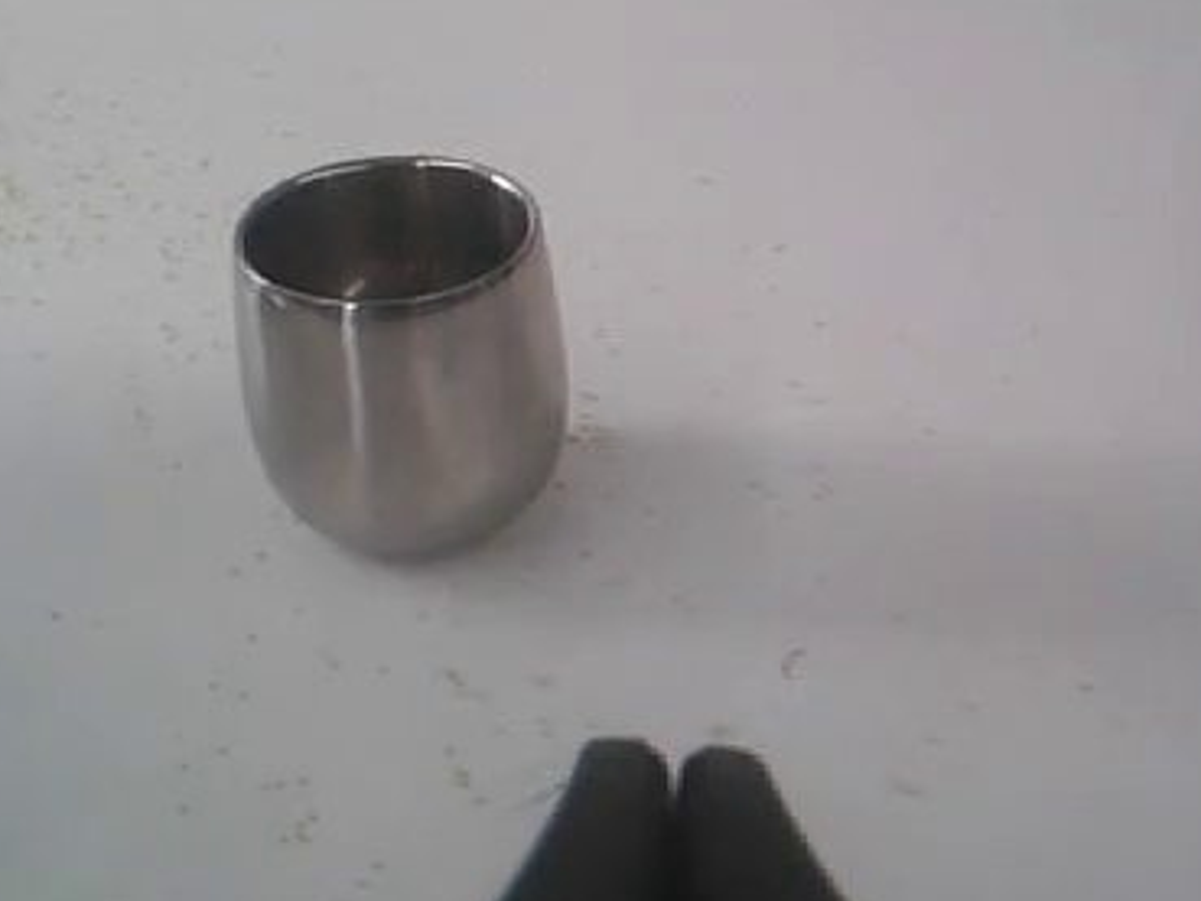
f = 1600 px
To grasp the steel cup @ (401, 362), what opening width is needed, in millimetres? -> Approximately 74 mm
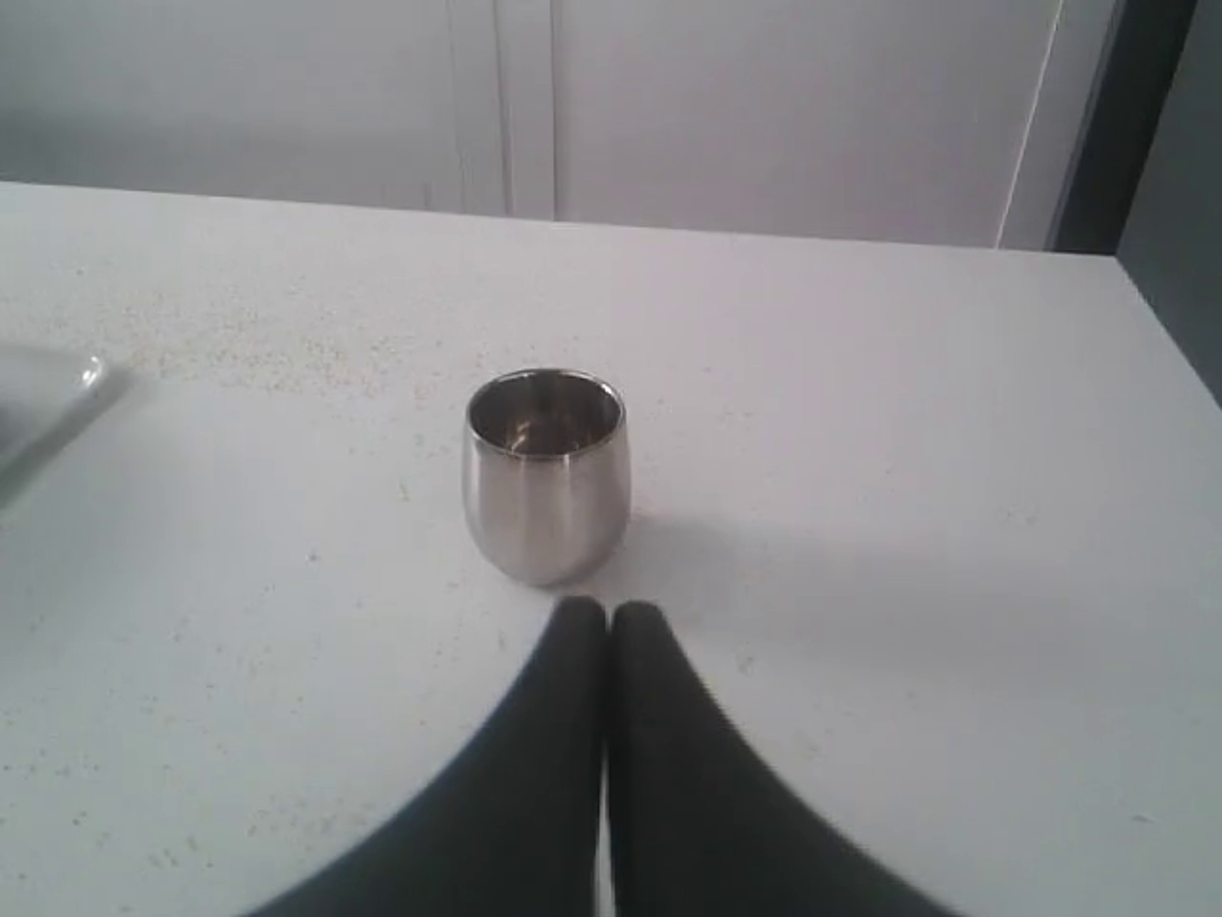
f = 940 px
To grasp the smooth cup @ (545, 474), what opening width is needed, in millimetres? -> Approximately 74 mm
